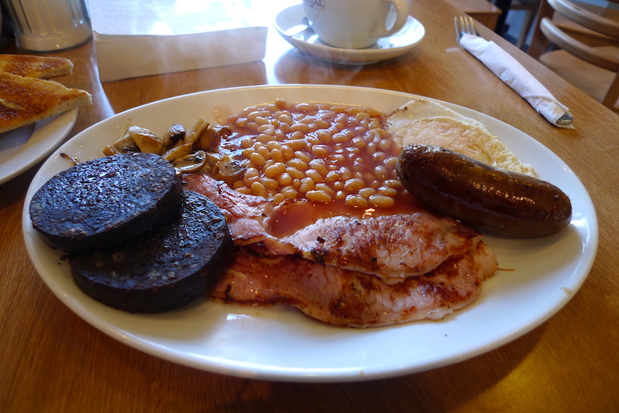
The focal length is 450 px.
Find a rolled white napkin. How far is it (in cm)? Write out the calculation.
Position in the image: (516, 78)
Edge pixels: (465, 34), (573, 127)
Size in pixels = sqrt((573 - 465)^2 + (127 - 34)^2) = 143 px
Real size: about 13.2 cm
Distance from the camera = focal length * real size / size in pixels = 450 * 13.2 / 143 = 41.5 cm
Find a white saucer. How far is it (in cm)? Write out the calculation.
Position in the image: (347, 55)
Edge pixels: (275, 28), (416, 44)
Size in pixels = sqrt((416 - 275)^2 + (44 - 28)^2) = 142 px
Real size: about 14.3 cm
Distance from the camera = focal length * real size / size in pixels = 450 * 14.3 / 142 = 45.3 cm
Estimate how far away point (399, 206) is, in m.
0.29
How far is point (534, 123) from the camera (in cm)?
37.3
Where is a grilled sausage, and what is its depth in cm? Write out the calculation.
Position in the image: (483, 192)
Edge pixels: (396, 165), (568, 221)
Size in pixels = sqrt((568 - 396)^2 + (221 - 165)^2) = 181 px
Real size: about 9.8 cm
Distance from the camera = focal length * real size / size in pixels = 450 * 9.8 / 181 = 24.4 cm
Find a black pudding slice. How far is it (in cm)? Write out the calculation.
Position in the image: (159, 261)
Edge pixels: (87, 293), (228, 232)
Size in pixels = sqrt((228 - 87)^2 + (293 - 232)^2) = 154 px
Real size: about 7.1 cm
Distance from the camera = focal length * real size / size in pixels = 450 * 7.1 / 154 = 20.7 cm
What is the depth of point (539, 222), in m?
0.23
